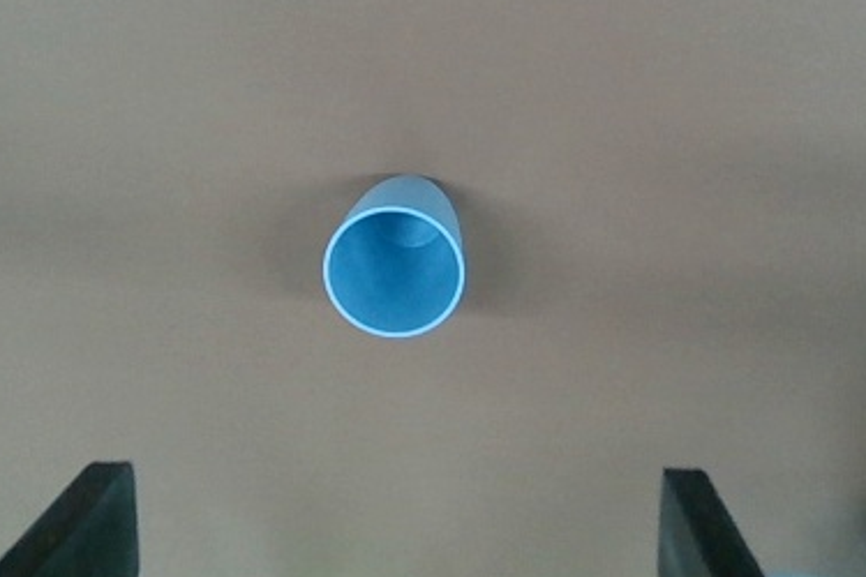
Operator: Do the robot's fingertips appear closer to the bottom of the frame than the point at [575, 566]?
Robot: no
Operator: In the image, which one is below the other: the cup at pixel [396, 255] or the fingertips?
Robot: the fingertips
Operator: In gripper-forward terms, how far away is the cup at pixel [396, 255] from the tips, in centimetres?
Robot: 41.4
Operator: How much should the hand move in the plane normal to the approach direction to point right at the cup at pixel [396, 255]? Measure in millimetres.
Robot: left: 30, then down: 47
